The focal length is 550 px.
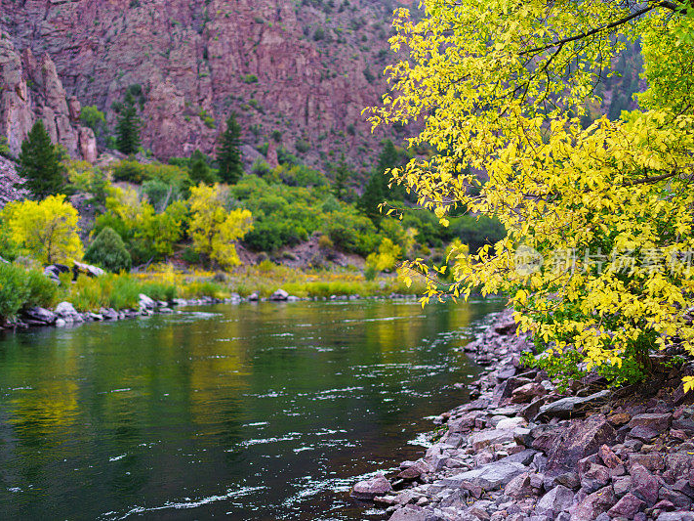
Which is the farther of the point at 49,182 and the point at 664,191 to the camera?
the point at 49,182

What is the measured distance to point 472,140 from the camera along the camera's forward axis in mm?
5824

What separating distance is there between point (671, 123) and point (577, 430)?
3.79 metres

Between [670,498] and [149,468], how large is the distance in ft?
21.3

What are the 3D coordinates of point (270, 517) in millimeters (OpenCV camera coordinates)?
(-876, 2953, 6318)

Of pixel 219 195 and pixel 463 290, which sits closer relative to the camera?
pixel 463 290

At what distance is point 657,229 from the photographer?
623cm

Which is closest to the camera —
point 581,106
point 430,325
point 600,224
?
point 600,224

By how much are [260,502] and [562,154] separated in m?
5.27

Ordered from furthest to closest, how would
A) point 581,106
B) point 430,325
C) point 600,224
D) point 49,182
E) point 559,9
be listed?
1. point 49,182
2. point 430,325
3. point 581,106
4. point 559,9
5. point 600,224

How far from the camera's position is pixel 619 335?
551 centimetres

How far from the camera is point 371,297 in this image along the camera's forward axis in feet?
186

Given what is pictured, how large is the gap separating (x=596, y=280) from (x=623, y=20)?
3.06m

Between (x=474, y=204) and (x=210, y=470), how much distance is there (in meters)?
5.39

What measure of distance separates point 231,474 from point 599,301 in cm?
535

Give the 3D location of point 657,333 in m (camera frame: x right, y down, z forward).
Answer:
(4.16, 0.98, 7.43)

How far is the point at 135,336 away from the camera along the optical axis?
2326 centimetres

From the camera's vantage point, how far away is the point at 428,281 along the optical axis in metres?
6.12

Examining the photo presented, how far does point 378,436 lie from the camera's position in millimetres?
9460

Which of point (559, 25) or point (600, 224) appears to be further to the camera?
point (559, 25)

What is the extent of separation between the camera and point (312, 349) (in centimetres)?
2003

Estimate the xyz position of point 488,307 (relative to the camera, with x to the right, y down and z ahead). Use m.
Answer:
(10.83, 3.59, 42.25)

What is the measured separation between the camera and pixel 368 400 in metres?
12.1
